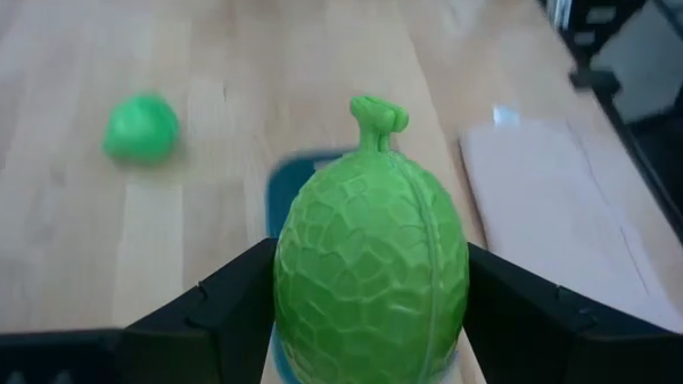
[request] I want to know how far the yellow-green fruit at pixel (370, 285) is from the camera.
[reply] approx. 73 millimetres
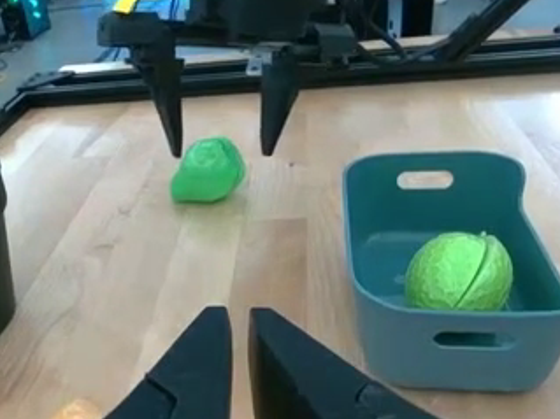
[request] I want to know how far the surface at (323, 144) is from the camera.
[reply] approx. 531 millimetres
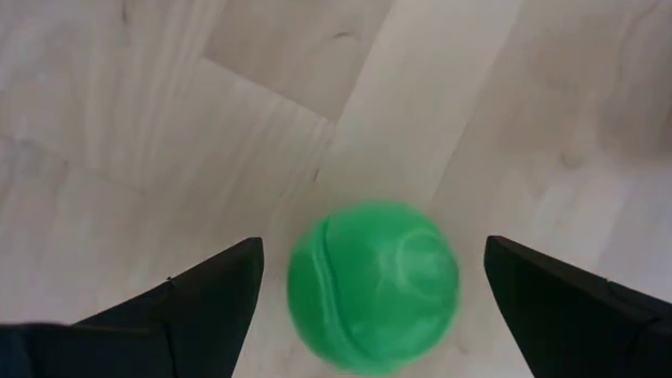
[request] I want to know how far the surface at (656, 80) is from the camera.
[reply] approx. 156 millimetres
